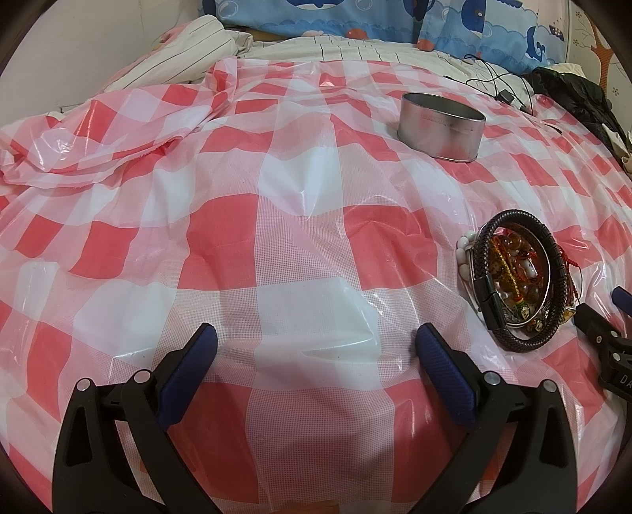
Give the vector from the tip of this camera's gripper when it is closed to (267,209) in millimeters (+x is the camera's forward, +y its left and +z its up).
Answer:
(8, 27, 63)

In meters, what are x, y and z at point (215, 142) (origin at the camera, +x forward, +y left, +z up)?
(0.175, 0.082, 0.096)

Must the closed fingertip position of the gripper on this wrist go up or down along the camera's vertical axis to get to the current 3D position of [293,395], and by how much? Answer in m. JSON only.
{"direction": "down", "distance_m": 0.021}

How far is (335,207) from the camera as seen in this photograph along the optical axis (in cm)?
14.3

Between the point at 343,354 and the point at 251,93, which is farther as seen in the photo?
the point at 251,93

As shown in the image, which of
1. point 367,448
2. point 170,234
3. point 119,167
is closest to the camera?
point 367,448

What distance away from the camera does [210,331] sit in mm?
98

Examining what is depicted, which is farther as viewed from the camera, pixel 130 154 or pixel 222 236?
pixel 130 154

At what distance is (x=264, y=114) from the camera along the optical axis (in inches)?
8.91

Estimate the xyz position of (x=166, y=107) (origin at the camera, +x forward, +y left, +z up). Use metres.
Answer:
(0.270, 0.228, 0.230)

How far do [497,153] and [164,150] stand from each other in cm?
35.7

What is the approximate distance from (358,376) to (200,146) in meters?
0.199

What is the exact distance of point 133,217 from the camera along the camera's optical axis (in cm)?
15.9

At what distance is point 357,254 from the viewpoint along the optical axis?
0.126 metres

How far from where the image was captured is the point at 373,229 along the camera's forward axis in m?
0.134

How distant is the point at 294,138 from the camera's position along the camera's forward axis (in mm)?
183

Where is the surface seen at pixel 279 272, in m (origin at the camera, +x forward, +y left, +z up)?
(0.120, 0.017, -0.007)

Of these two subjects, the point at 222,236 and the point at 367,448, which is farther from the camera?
the point at 222,236

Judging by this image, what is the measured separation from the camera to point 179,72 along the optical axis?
0.377 m

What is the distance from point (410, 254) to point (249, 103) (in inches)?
10.53

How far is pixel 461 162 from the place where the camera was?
0.204 metres

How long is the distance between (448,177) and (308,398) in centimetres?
19.4

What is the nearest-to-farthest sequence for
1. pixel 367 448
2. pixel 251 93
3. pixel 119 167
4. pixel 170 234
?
1. pixel 367 448
2. pixel 170 234
3. pixel 119 167
4. pixel 251 93

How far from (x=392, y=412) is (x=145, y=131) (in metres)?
0.329

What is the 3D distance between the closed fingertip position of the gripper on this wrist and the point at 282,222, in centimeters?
5.7

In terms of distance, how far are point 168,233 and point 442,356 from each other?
175mm

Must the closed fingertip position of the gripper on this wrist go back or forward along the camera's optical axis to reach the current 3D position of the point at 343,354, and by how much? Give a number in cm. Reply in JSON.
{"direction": "back", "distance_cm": 3.4}
